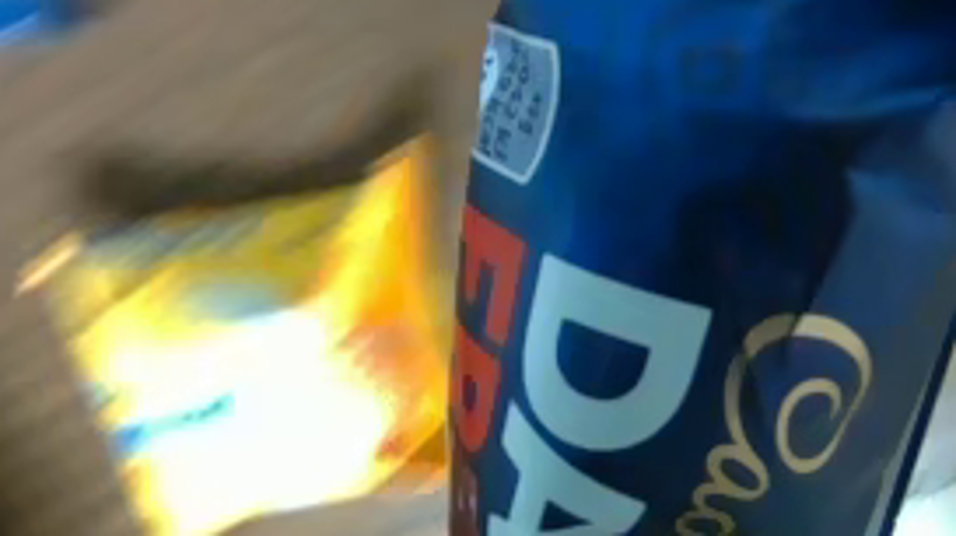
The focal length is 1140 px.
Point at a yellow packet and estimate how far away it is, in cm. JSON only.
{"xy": [253, 320], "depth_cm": 17.9}
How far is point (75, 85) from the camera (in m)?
0.205
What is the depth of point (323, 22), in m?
0.196
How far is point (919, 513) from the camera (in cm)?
20.5
